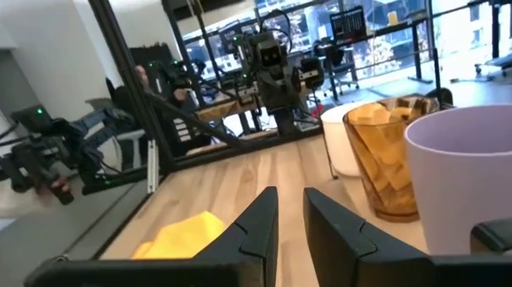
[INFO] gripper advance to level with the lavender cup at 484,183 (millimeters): 17
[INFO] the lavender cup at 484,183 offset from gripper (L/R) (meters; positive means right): 0.087
